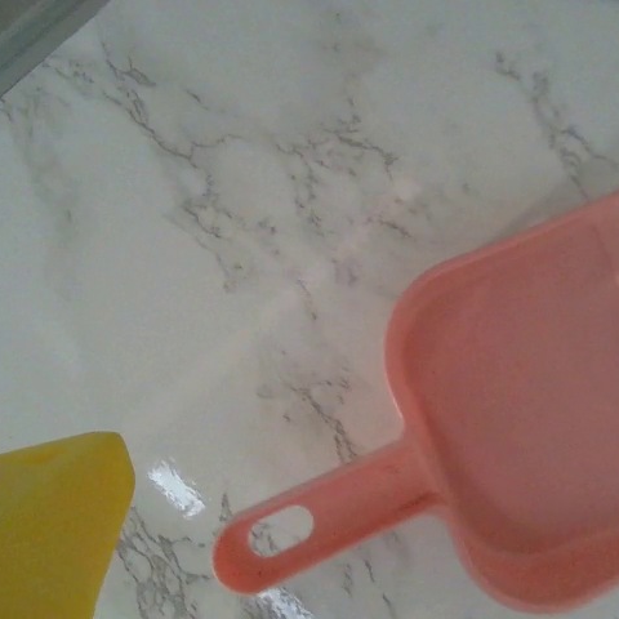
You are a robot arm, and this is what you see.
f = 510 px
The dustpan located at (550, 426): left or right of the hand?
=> right
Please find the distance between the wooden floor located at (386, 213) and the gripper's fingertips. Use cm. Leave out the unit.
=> Not visible.
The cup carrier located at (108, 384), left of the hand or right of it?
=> Not in the image.
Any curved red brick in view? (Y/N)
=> N.
